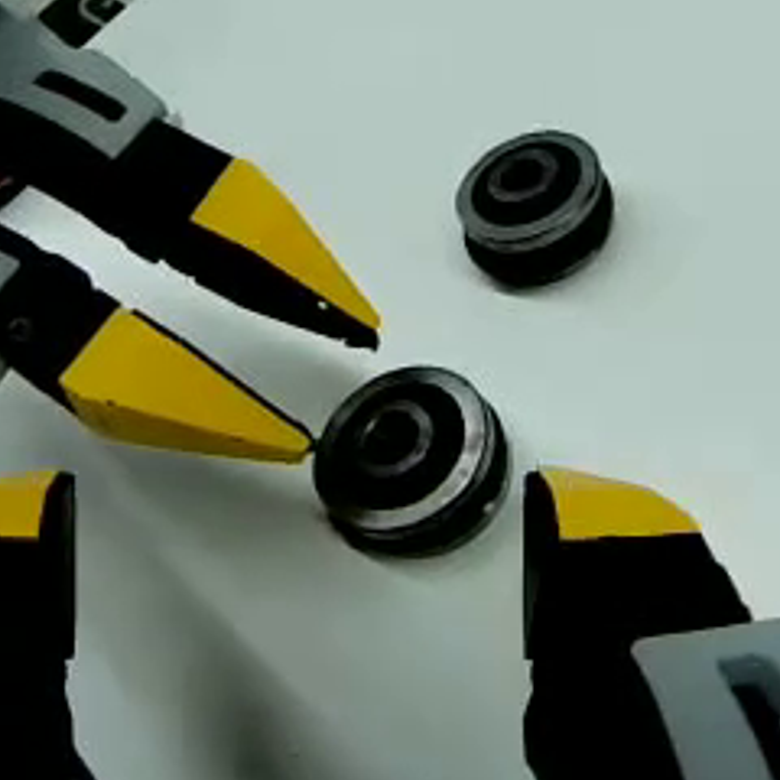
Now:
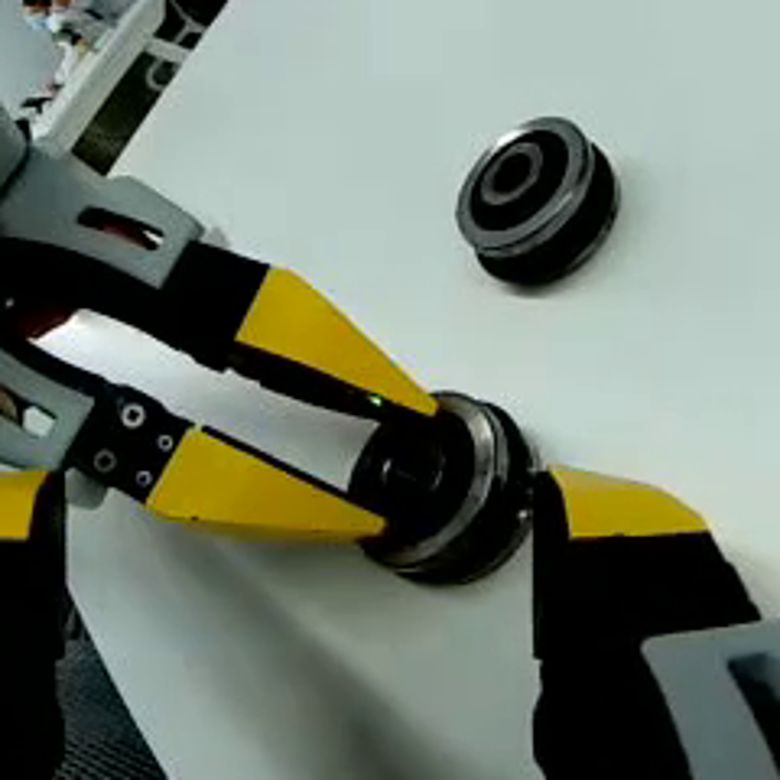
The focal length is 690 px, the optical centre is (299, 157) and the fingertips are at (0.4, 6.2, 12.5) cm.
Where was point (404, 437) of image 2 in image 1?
[387, 405]
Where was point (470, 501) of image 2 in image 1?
[458, 479]
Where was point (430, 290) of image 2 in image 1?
[418, 271]
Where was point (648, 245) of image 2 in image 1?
[644, 270]
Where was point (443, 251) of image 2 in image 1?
[428, 235]
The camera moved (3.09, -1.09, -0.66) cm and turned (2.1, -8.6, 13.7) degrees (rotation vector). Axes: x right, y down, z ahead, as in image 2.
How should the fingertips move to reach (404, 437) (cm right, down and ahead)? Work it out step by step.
Same point in image 1: (387, 405)
Lens distortion: large, but it mostly cancels out here
With the camera's turn undone = (387, 405) rotated by (-2.1, 8.6, -13.7) degrees = (559, 402)
Disparity in x = 559 − 404 = 155 px
Pixels from centre = 559 − 299 = 260 px
Depth = (focal length × move right − pixels from centre × move ahead) ÷ disparity = (690 × 3.09 − 260 × (-0.66)) ÷ 155 = (2132.1 − (-171.6)) ÷ 155 = 2303.7 ÷ 155 = 14.9 cm
Right of the camera ≈ 2.4 cm
Down from the camera ≈ 6.4 cm
From the fingertips = (right, down, depth) − fingertips = (2.4, 6.4, 14.9) − (0.4, 6.2, 12.5) = (2.0, 0.2, 2.4) cm
Between the fingers? no
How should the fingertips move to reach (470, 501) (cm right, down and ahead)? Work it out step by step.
Same point in image 1: (458, 479)
Lens distortion: large, but it mostly cancels out here
With the camera's turn undone = (458, 479) rotated by (-2.1, 8.6, -13.7) degrees = (657, 466)
Disparity in x = 657 − 470 = 187 px
Pixels from centre = 657 − 299 = 358 px
Depth = (focal length × move right − pixels from centre × move ahead) ÷ disparity = (690 × 3.09 − 358 × (-0.66)) ÷ 187 = (2132.1 − (-236.28)) ÷ 187 = 2368.38 ÷ 187 = 12.7 cm
Right of the camera ≈ 3.5 cm
Down from the camera ≈ 7.1 cm
From the fingertips = (right, down, depth) − fingertips = (3.5, 7.1, 12.7) − (0.4, 6.2, 12.5) = (3.1, 0.9, 0.2) cm
Between the fingers? maybe
